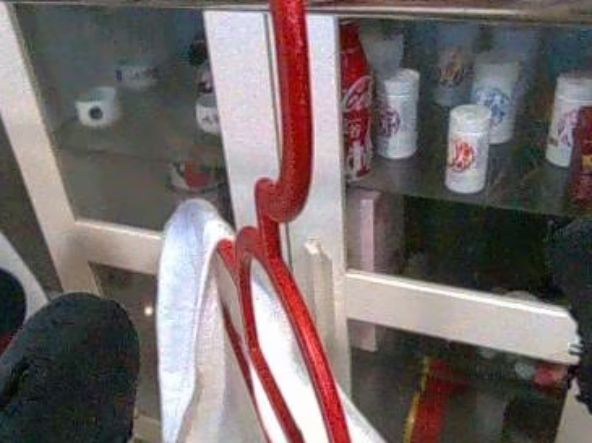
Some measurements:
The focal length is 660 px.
Jaw opening for the bottles?
[a] 1.6 inches
[b] 2.8 inches
[c] 5.0 inches
[d] 8.8 inches
a
Give me the longest visible dimension of the bottles.
[a] 7.0 inches
[b] 1.9 inches
[c] 13.4 inches
[d] 3.7 inches
d
What depth does the camera see the bottles at?
[a] 26.3 inches
[b] 56.8 inches
a
